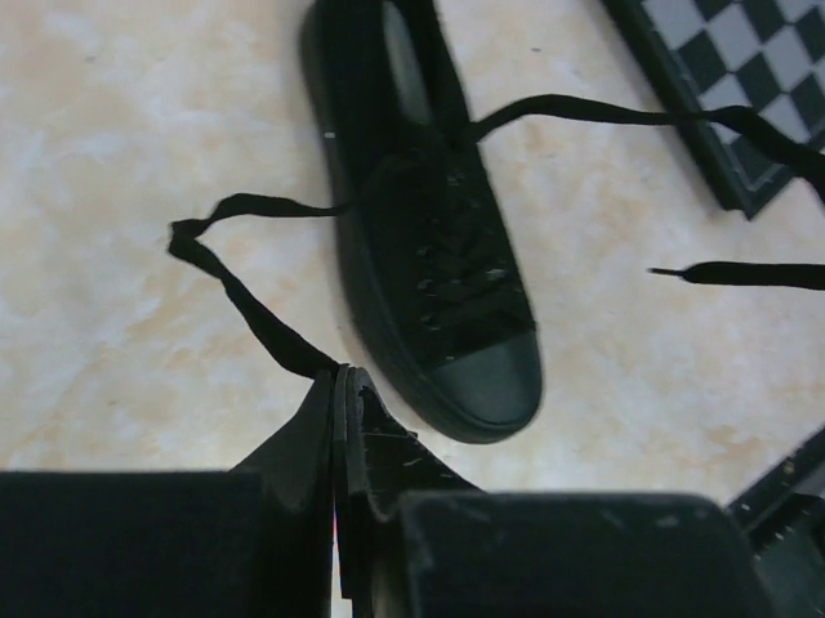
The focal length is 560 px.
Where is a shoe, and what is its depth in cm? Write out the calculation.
Position in the image: (428, 264)
Endpoints: (337, 243), (492, 194)
Span in pixels = √((492 - 337)² + (243 - 194)²) = 163 px
Actual span ≈ 8.2 cm
Distance = focal length × actual span / span in pixels = 560 × 8.2 / 163 = 28.2 cm
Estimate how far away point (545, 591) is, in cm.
3.1
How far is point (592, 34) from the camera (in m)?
0.360
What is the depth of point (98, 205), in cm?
26.4
